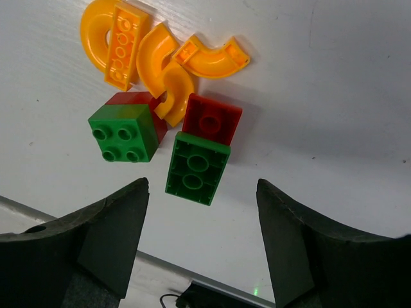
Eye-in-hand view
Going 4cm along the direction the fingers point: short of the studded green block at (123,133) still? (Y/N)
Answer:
N
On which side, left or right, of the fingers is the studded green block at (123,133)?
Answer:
left
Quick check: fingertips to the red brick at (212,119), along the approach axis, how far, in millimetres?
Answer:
32mm
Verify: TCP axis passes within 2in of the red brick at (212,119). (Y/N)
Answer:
Y
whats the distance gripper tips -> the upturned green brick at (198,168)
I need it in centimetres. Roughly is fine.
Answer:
1cm
